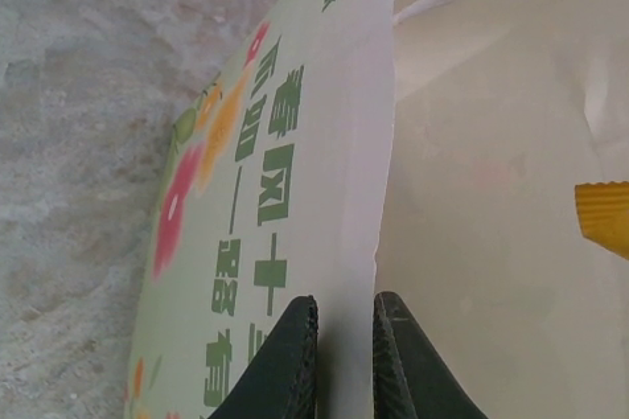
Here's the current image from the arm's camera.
How far in the gripper's pointing direction does the paper bag located at (369, 152) lie beyond the fingertips (inches)? Use a full sentence.
=> In the pointing direction, the distance still to close between the jaws and the paper bag located at (369, 152) is 0.3 inches.
How far must the end effector travel sideways and vertically to aim directly at the paper bag located at (369, 152) (inches)? Use a full sentence.
=> Relative to where the gripper currently aims, the paper bag located at (369, 152) lies 0.1 inches right and 1.2 inches up.
